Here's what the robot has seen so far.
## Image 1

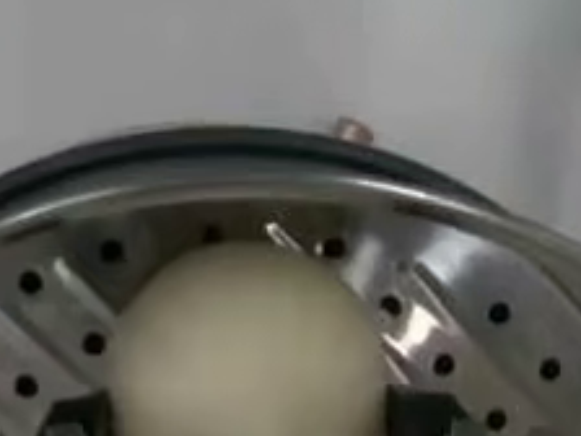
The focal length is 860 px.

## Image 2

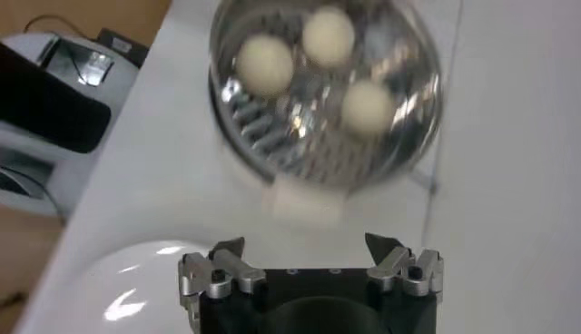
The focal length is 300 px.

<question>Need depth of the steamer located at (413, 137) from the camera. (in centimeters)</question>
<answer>37.5 centimetres.</answer>
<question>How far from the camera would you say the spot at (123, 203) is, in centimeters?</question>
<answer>46.4 centimetres.</answer>
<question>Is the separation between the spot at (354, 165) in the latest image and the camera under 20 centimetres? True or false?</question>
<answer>False.</answer>
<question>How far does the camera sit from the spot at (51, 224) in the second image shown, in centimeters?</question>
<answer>105.0 centimetres.</answer>
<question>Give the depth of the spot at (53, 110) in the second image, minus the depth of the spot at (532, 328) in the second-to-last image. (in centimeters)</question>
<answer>54.0 centimetres.</answer>
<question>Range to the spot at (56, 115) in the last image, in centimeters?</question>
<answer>81.0 centimetres.</answer>
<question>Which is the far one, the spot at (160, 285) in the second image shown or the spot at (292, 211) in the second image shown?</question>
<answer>The spot at (160, 285) in the second image shown.</answer>
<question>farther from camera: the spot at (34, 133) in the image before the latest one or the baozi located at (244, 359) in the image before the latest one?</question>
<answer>The spot at (34, 133) in the image before the latest one.</answer>
